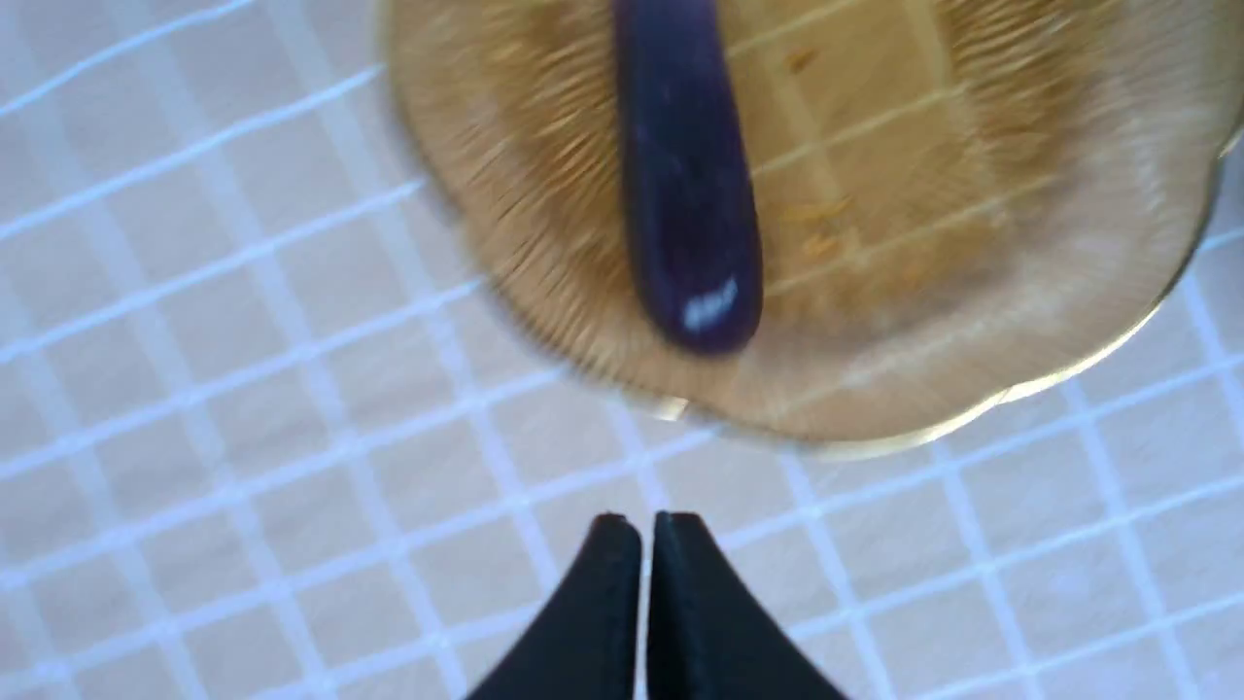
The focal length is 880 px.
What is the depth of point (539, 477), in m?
0.300
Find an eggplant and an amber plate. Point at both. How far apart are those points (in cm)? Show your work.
Eggplant: at (693, 231), depth ≈ 26.6 cm
Amber plate: at (986, 137), depth ≈ 27.9 cm
Offset across the image ≈ 9.9 cm
Depth offset = 27.9 - 26.6 = 1.3 cm
Distance = sqrt(offset across the image^2 + depth offset^2) = sqrt(9.9^2 + 1.3^2) = 10.0 cm
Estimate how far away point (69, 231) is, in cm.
29.5
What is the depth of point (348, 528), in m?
0.306
